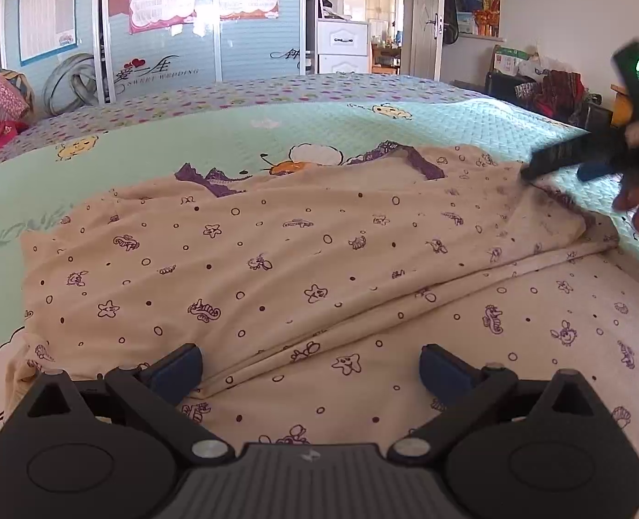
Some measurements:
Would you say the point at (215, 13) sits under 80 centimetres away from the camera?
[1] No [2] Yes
1
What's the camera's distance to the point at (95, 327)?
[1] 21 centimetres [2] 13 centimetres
2
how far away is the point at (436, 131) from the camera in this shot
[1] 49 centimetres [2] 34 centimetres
1
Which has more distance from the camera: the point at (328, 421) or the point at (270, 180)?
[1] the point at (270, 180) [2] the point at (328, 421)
1
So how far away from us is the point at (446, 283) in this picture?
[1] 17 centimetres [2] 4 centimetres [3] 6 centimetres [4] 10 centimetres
1
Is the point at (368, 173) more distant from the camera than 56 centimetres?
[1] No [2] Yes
1
